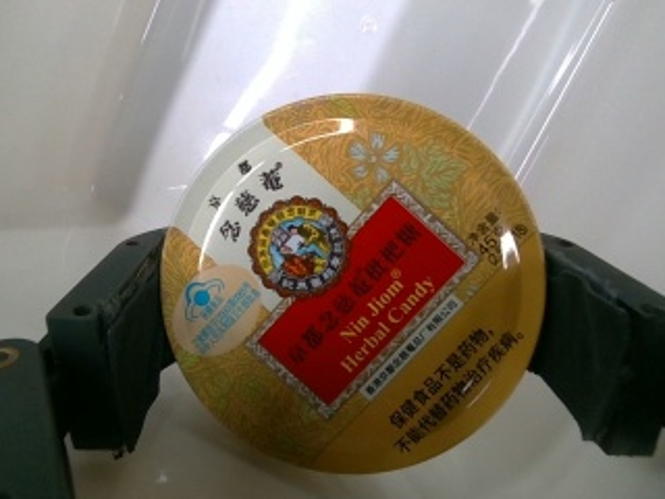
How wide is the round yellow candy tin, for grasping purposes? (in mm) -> To grasp the round yellow candy tin, the gripper must open about 61 mm.
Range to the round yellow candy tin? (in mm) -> The camera is separated from the round yellow candy tin by 71 mm.
